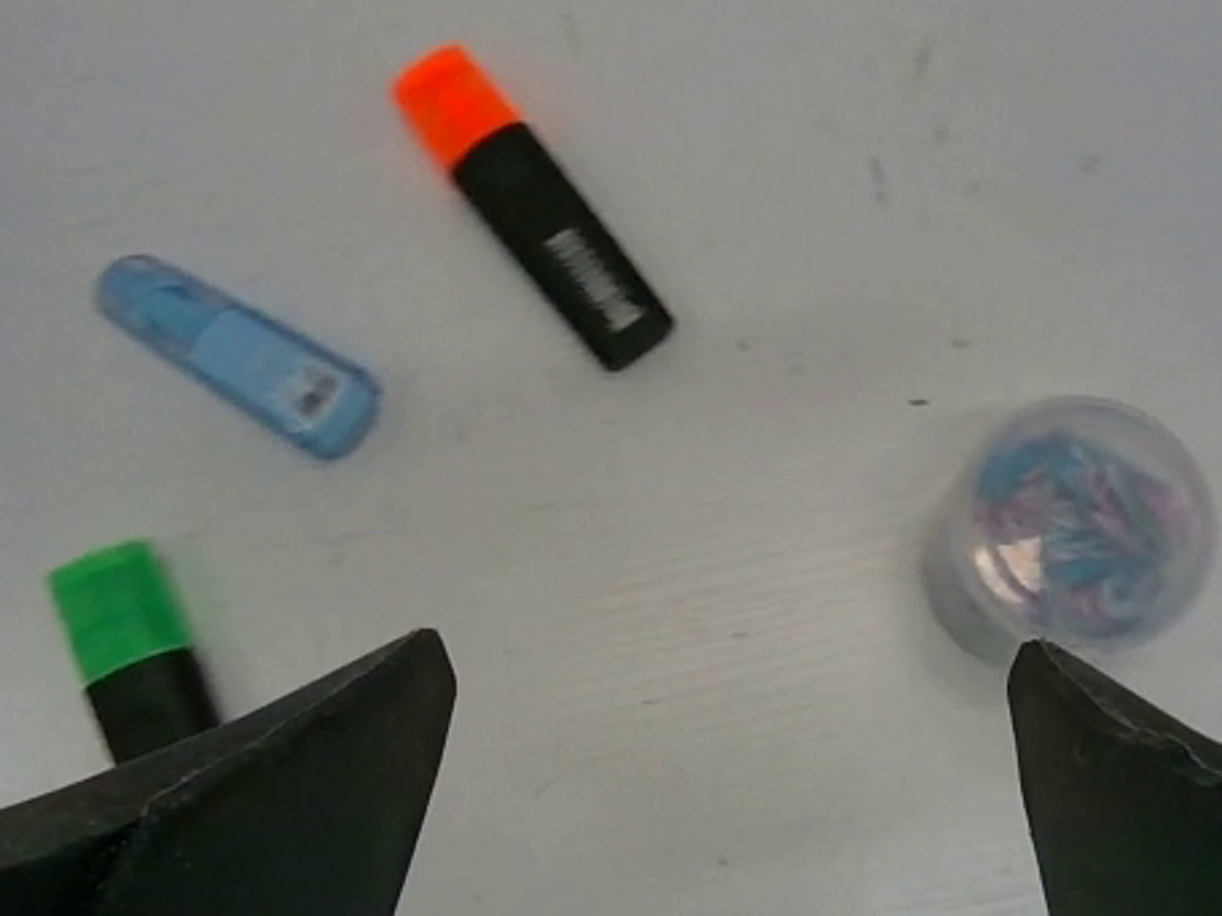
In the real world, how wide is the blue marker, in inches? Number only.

0.9

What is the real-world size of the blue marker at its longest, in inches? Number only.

3.5

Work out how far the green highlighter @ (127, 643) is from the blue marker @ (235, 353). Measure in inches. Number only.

3.2

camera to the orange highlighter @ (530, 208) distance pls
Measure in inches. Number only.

11.4

